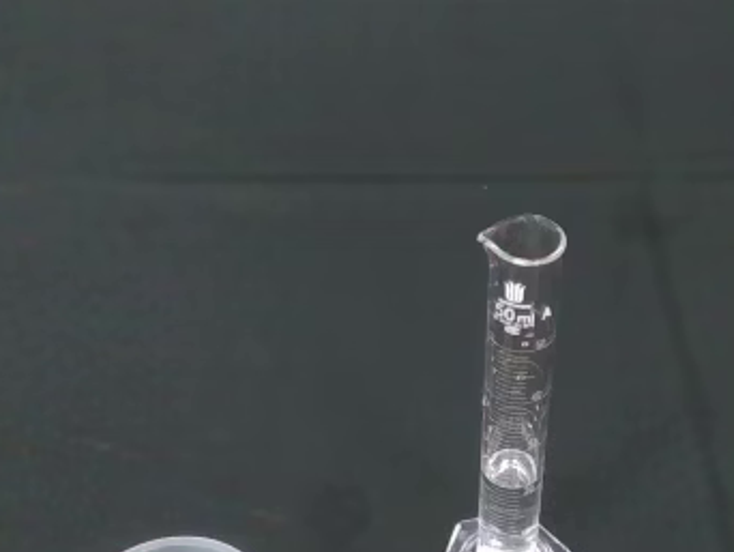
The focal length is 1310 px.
Query: Which is farther away in this picture, the point at (649,18) or the point at (204,273)?
Result: The point at (649,18) is more distant.
Query: is the point at (571,516) behind the point at (694,226) depth-wise
Yes or no?
Result: No.
Query: Give me the depth of the point at (374,351).
Result: The camera is 0.69 metres from the point at (374,351).
Query: Distance from the point at (539,35) to the point at (694,226)?
Result: About 0.22 metres, straight-line.
Query: At what distance from the camera does the point at (539,35) appear?
Result: Roughly 0.92 metres from the viewpoint.
Query: I want to know how far the point at (428,65) is from the camera.
Result: The point at (428,65) sits about 0.89 metres away.
